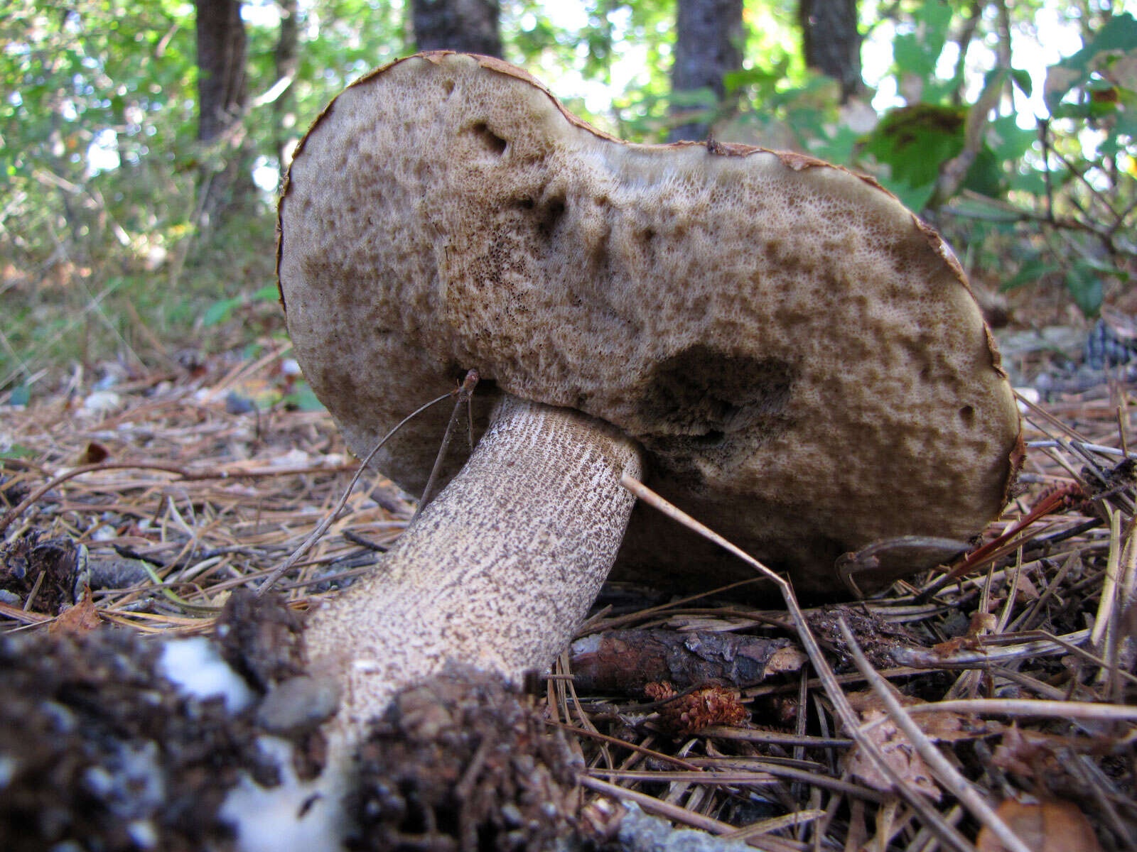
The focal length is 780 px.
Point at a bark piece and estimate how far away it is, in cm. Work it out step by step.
Location: (668, 659)
Opposite edges: (570, 664), (788, 645)
Size in pixels = √((788 − 570)² + (664 − 645)²) = 219 px
Physical size ≈ 3.6 cm
Depth = focal length × physical size ÷ size in pixels = 780 × 3.6 ÷ 219 = 12.8 cm
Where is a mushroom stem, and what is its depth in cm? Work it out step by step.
Location: (487, 562)
Opposite edges: (337, 726), (623, 437)
Size in pixels = √((623 − 337)² + (726 − 437)²) = 407 px
Physical size ≈ 6.0 cm
Depth = focal length × physical size ÷ size in pixels = 780 × 6.0 ÷ 407 = 11.5 cm
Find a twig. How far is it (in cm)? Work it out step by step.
Location: (341, 501)
Opposite edges: (259, 596), (443, 395)
Size in pixels = √((443 − 259)² + (596 − 395)²) = 273 px
Physical size ≈ 5.0 cm
Depth = focal length × physical size ÷ size in pixels = 780 × 5.0 ÷ 273 = 14.3 cm
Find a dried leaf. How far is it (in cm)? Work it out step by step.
Location: (902, 743)
Opposite edges: (853, 750), (986, 732)
Size in pixels = √((986 − 853)² + (750 − 732)²) = 134 px
Physical size ≈ 1.8 cm
Depth = focal length × physical size ÷ size in pixels = 780 × 1.8 ÷ 134 = 10.5 cm
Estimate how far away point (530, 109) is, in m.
0.107
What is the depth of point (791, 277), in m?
0.104
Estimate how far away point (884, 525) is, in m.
0.135
